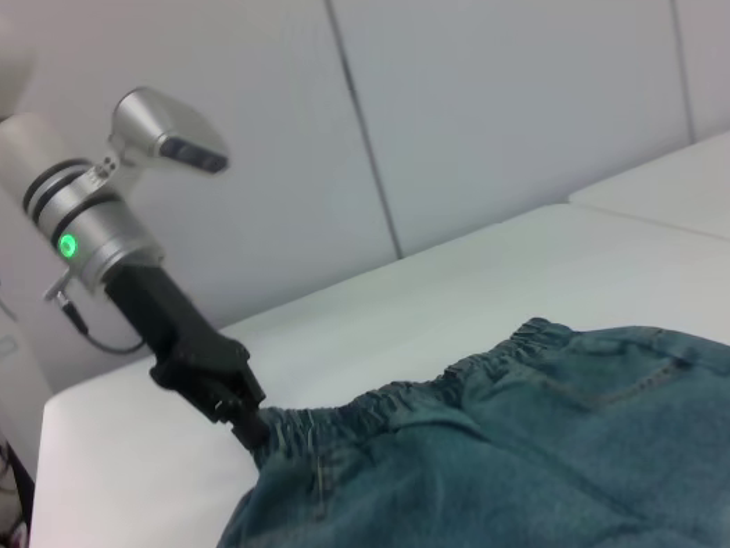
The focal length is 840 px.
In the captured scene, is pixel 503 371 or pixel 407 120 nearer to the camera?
pixel 503 371

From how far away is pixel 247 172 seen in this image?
2.779 feet

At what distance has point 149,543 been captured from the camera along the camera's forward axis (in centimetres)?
53.4

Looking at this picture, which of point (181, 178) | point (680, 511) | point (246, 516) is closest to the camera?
point (680, 511)

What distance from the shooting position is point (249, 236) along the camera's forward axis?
0.872 meters

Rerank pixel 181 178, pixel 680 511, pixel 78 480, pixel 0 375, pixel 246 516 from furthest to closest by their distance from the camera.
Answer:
1. pixel 0 375
2. pixel 181 178
3. pixel 78 480
4. pixel 246 516
5. pixel 680 511

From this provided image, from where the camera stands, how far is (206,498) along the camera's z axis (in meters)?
0.565

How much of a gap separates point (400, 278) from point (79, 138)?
0.336 metres

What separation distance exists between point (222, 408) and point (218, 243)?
34.0 centimetres

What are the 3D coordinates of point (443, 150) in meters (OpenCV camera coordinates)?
(0.084, -0.132, 0.898)

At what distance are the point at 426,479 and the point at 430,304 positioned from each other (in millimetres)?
306

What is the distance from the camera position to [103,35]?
766 mm

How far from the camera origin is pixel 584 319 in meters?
0.636

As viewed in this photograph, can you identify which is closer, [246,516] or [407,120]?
[246,516]

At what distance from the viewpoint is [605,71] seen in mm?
917

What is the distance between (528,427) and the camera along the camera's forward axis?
498 mm

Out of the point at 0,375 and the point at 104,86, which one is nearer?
the point at 104,86

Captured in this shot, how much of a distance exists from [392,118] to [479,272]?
0.620 ft

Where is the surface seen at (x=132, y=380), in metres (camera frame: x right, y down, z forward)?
(-0.226, 0.104, 0.824)

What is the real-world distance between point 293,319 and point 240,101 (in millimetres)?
220

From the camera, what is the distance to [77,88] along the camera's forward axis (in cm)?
77.4

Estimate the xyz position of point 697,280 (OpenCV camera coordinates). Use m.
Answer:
(0.252, 0.005, 0.637)

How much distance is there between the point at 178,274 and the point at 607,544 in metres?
0.580
